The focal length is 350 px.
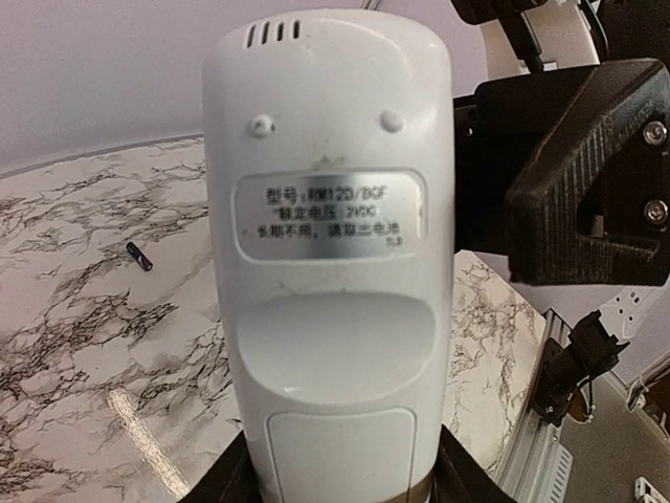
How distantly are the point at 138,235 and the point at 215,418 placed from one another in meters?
0.243

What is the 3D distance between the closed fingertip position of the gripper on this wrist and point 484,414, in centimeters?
38.7

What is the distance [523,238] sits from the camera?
4.7 centimetres

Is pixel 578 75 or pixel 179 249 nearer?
pixel 578 75

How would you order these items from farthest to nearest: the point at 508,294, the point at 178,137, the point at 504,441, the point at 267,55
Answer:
the point at 508,294 > the point at 178,137 > the point at 504,441 > the point at 267,55

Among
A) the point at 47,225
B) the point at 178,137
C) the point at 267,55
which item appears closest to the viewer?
the point at 267,55

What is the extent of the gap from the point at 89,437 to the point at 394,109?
31.8 centimetres

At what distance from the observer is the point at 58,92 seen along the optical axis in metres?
0.363

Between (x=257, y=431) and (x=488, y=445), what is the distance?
0.414 m

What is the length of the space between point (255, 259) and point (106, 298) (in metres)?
0.348

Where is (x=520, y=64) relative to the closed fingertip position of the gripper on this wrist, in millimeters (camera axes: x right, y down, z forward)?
(67, -127, 16)

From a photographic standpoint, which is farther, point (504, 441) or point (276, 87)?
point (504, 441)

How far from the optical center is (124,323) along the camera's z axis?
30.1 cm

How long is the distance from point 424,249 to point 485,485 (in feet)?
0.159

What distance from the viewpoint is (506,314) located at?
1.938ft

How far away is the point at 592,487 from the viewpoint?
359 mm

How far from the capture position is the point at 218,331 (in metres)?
0.345

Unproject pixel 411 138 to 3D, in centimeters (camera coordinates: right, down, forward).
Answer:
(1.0, -1.8, 4.9)

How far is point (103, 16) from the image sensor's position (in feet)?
1.114

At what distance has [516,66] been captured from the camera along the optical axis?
111mm

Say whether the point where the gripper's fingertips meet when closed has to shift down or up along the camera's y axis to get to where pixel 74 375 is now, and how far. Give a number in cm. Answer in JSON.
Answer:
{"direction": "down", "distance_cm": 5.0}

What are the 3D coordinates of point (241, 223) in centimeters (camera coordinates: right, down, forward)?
(-1.5, -0.5, 5.2)

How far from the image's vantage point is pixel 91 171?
42.1 centimetres

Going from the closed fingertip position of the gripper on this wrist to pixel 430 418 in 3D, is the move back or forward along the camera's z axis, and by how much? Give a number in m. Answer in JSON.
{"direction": "back", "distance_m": 0.032}

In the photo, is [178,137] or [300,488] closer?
[300,488]

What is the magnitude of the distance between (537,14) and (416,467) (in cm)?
14.8

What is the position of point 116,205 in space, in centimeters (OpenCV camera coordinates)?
(-29.8, -7.0, 40.1)
